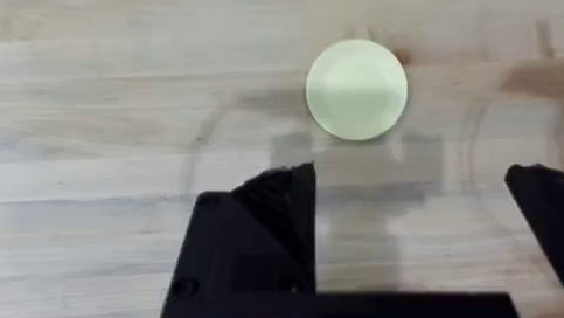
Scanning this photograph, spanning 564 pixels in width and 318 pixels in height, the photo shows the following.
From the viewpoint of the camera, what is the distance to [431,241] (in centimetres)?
49.1

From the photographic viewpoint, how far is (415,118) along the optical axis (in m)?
0.481

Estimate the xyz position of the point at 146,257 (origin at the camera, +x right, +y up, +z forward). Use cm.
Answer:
(-15.7, -11.5, 51.5)

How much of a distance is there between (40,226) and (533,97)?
59.1 cm

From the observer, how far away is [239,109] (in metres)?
0.494

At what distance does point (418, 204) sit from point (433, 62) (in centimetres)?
16.5

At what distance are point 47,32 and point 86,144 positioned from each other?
13.5 cm

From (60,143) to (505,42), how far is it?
0.525m

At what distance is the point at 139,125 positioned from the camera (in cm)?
50.3

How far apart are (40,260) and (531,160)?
58.5cm

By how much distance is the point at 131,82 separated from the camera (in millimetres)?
500

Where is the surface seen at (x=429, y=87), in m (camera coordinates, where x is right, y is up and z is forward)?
(0.170, 0.083, 0.477)

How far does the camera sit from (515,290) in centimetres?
48.9

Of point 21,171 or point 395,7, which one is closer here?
point 395,7

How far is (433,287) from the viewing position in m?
0.496

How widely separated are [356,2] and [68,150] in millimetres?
372

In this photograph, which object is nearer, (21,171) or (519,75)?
(519,75)

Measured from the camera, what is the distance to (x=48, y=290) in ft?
1.725

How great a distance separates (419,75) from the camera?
0.477 m

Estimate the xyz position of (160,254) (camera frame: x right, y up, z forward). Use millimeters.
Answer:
(-140, -111, 513)

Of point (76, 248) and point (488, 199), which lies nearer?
point (488, 199)
